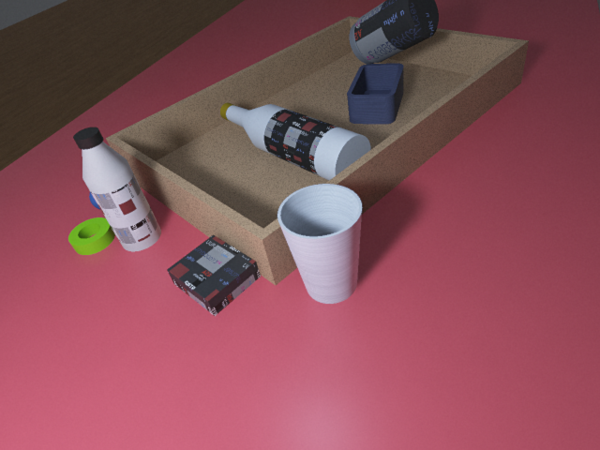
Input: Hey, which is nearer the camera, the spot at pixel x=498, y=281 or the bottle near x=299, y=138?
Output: the spot at pixel x=498, y=281
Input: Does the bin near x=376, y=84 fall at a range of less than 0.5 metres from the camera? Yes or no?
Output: no
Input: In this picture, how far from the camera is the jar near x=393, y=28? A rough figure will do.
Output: 0.72 metres
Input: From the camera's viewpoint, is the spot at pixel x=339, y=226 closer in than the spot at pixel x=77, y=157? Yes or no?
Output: yes
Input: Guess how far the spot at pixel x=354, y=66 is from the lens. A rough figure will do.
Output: 0.96 metres
